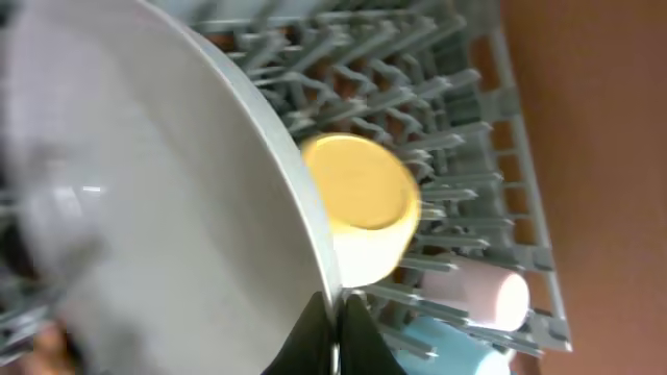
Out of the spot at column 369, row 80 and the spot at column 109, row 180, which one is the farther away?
spot at column 369, row 80
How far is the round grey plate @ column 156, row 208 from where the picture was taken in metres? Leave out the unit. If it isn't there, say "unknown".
0.144
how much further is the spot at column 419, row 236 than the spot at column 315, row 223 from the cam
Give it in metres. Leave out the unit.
0.297
